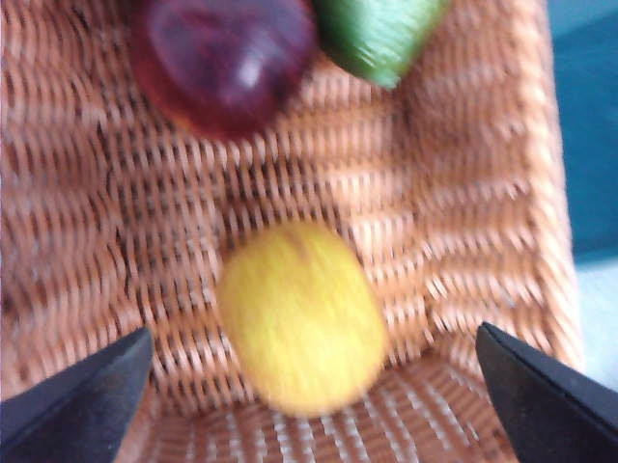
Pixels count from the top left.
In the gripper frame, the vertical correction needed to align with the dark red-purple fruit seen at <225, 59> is 73 millimeters up.
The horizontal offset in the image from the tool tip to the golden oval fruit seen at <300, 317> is 6 millimeters left.
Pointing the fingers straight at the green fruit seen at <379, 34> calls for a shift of 20 millimeters right and 82 millimeters up.
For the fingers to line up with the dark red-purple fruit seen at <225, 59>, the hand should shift 28 millimeters left.
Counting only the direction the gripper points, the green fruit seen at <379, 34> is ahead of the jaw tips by 60 millimeters.
